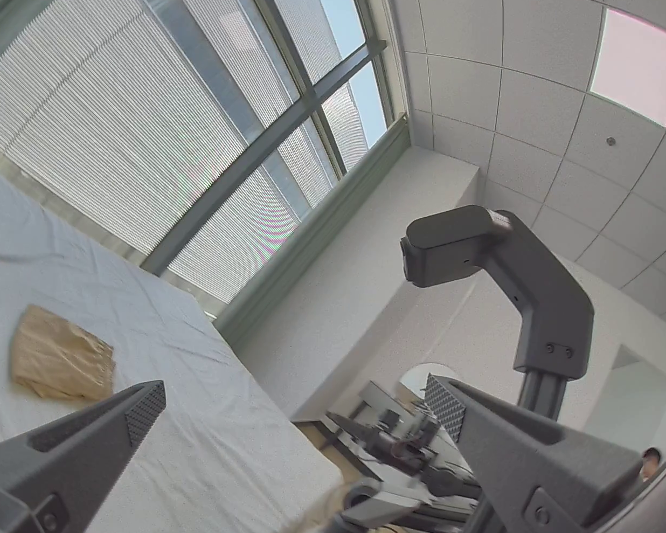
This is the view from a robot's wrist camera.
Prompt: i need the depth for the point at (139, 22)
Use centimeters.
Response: I'd estimate 83 cm.

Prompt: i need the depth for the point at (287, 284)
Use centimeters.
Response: I'd estimate 245 cm.

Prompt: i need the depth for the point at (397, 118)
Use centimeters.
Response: I'd estimate 273 cm.

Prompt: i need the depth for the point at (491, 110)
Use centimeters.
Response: I'd estimate 201 cm.

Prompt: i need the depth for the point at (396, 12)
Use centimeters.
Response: I'd estimate 169 cm.

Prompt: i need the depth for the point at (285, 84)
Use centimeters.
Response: I'd estimate 170 cm.

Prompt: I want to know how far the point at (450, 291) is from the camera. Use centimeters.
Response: 299 cm.

